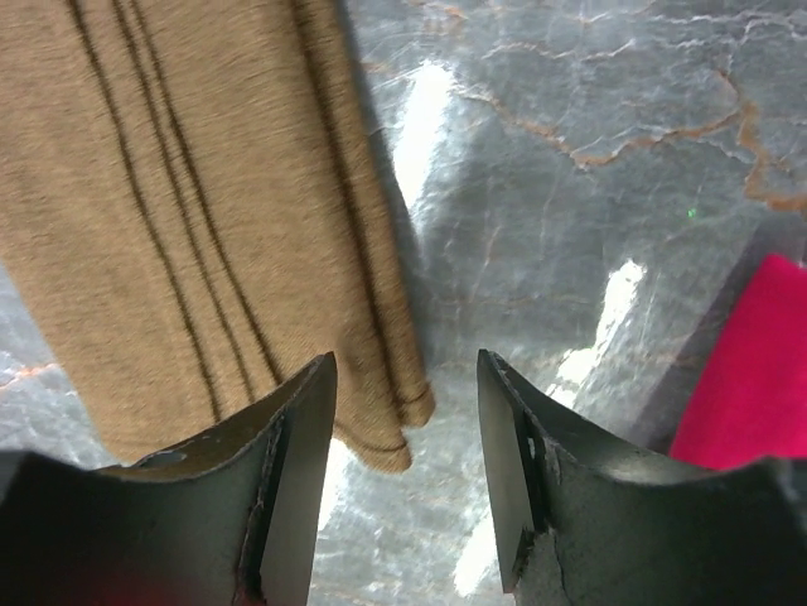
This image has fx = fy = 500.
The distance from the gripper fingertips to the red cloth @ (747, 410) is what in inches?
Approx. 3.6 inches.
